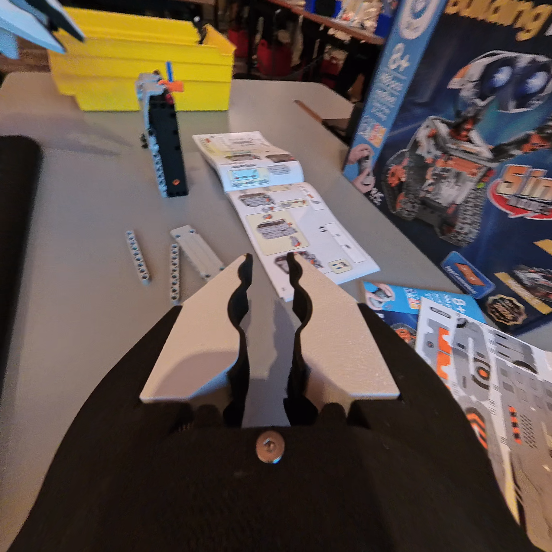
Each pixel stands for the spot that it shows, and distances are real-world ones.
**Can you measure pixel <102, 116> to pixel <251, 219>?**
Pixel <102, 116> and pixel <251, 219> are 0.371 meters apart.

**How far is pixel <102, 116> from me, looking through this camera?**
The depth of pixel <102, 116> is 0.428 meters.

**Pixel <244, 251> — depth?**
The camera is separated from pixel <244, 251> by 0.273 meters.

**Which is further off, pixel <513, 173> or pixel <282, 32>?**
In this photo, of pixel <513, 173> and pixel <282, 32>, the more distant one is pixel <282, 32>.

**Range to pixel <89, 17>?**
Seen from the camera, pixel <89, 17> lies at a depth of 0.472 meters.

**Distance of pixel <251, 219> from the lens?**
Looking through the camera, pixel <251, 219> is about 0.298 meters away.

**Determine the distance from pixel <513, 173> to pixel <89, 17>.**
The distance separating pixel <513, 173> and pixel <89, 17> is roughly 0.749 meters.

